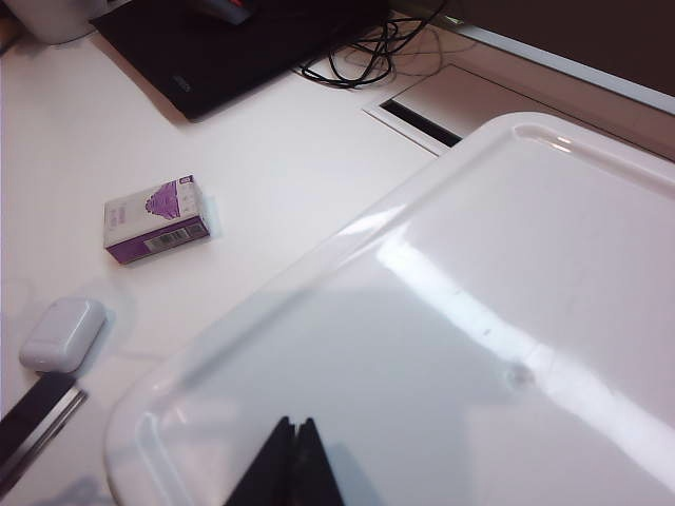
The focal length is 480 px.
Give the depth of the spot at (517, 435) relative to the camera. I need it in inches.

9.9 inches.

distance camera the spot at (616, 402)
I need it in inches.

It's 10.1 inches away.

Find the distance between the spot at (32, 317) and the camera. I need it in inches.

About 14.4 inches from the camera.

Tell me the distance between the spot at (325, 156) and the spot at (129, 90). I need it in inches.

About 12.0 inches.

The spot at (325, 156) is it farther from camera than the spot at (324, 53)? Reply YES or NO.

NO.

